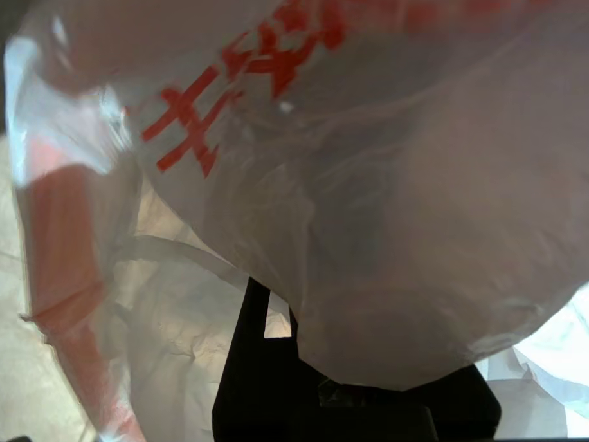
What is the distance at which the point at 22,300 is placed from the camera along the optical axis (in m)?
0.405

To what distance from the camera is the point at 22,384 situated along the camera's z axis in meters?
0.441

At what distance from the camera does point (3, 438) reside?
1.531 feet

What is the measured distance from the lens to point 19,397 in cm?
44.6

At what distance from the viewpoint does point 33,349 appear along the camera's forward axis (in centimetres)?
42.7

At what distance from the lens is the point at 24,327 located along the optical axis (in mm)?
417

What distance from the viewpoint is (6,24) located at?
316 millimetres

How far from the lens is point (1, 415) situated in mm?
451

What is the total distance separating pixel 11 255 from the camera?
1.268 ft
